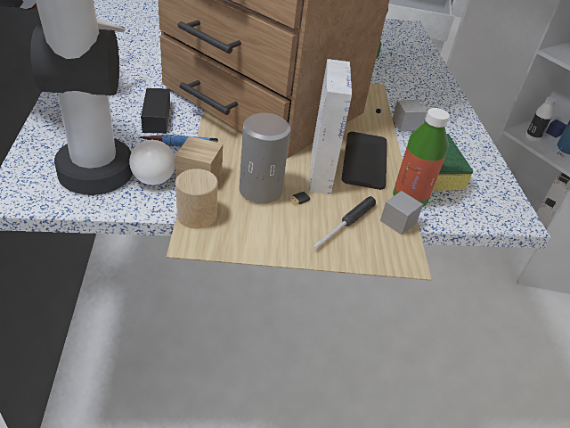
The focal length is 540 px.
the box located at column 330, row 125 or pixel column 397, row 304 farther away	Pixel column 397, row 304
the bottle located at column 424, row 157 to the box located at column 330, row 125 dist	144 millimeters
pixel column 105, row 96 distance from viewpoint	724 millimeters
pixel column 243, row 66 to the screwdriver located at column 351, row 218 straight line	296 millimeters
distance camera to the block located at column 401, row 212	765 millimeters
